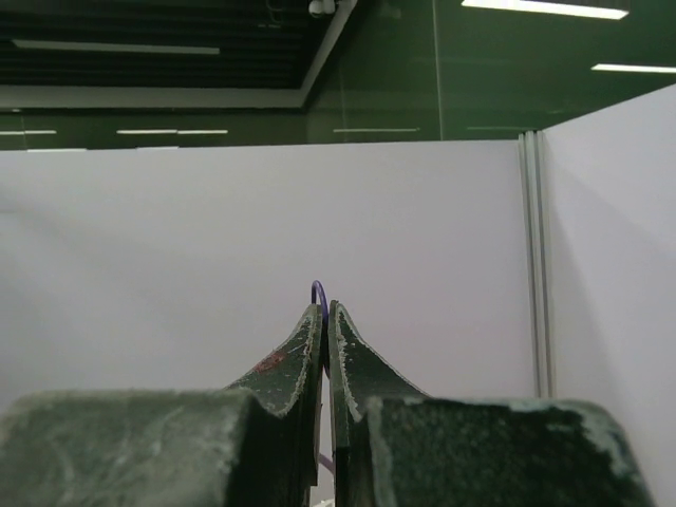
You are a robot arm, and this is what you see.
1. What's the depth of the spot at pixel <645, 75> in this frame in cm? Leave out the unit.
114.6
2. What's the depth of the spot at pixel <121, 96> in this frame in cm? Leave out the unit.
298.0
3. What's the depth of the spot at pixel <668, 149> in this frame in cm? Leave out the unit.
57.5
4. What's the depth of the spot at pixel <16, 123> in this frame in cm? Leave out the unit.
293.5
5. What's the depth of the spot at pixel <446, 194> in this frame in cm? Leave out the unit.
78.1
